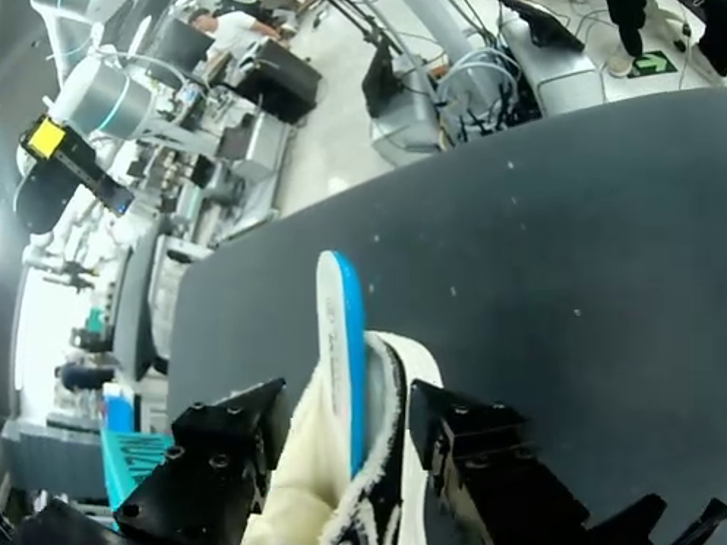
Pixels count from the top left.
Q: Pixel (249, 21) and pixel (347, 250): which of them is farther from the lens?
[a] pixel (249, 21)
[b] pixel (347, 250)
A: a
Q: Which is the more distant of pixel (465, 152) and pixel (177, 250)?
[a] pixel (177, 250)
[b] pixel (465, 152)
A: a
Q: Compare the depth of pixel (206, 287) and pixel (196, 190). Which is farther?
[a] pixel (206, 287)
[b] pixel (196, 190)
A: b
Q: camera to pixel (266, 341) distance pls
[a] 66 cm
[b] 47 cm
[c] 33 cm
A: c
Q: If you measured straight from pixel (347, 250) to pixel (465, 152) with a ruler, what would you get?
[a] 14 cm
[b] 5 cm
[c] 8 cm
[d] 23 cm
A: a
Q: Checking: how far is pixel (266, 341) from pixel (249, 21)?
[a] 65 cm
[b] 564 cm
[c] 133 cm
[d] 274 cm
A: d
